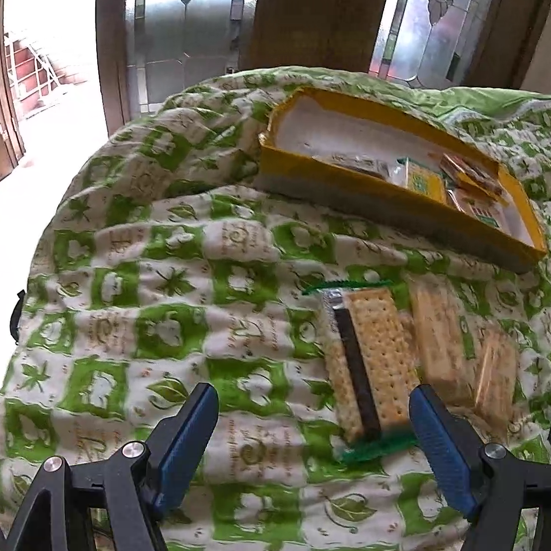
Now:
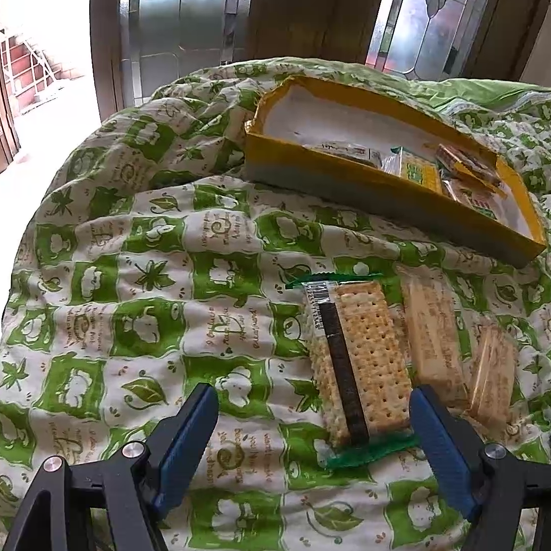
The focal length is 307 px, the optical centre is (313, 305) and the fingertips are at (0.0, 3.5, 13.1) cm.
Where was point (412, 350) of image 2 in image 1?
[420, 352]
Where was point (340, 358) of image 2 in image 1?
[354, 359]
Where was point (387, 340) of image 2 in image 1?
[397, 343]
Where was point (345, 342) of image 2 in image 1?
[358, 345]
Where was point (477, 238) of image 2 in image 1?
[480, 246]
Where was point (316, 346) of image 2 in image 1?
[331, 349]
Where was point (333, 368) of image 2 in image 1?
[348, 369]
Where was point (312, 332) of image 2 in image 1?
[328, 336]
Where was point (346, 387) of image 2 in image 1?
[360, 387]
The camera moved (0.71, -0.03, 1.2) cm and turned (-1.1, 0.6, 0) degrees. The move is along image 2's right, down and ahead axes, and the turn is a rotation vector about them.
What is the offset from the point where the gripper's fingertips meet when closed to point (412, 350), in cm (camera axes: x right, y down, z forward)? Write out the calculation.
Same point in image 1: (420, 352)
Lens distortion: small
With the camera's turn undone = (420, 352) rotated by (1.1, -0.6, 0) degrees = (416, 346)
Parallax in x = 416 - 412 = 4 px, too small to triangulate
Estimated depth ≈ 17.4 cm
Right of the camera ≈ 5.9 cm
Down from the camera ≈ 2.7 cm
From the fingertips = (right, down, depth) - fingertips = (5.9, 2.7, 17.4) - (0.0, 3.5, 13.1) = (5.9, -0.8, 4.3) cm
Between the fingers? no
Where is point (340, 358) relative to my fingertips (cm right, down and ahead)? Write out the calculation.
Same point in image 1: (354, 359)
Lens distortion: small
With the camera's turn undone = (354, 359) rotated by (1.1, -0.6, 0) degrees = (351, 353)
Parallax in x = 351 - 340 = 11 px
Pixels from centre = 351 - 313 = 38 px
Depth = (focal length · move right - pixels from centre · move ahead) / parallax = (307 · 0.71 - 38 · 1.2) / 11 = (217.97 - 45.6) / 11 = 172.37 / 11 = 15.7 cm
Right of the camera = (x - centre x) · depth / focal length = (340 - 313) · 15.7 / 307 = 1.4 cm
Down from the camera = (y - centre y) · depth / focal length = (358 - 305) · 15.7 / 307 = 2.7 cm
From the fingertips = (right, down, depth) - fingertips = (1.4, 2.7, 15.7) - (0.0, 3.5, 13.1) = (1.4, -0.8, 2.6) cm
Between the fingers? no
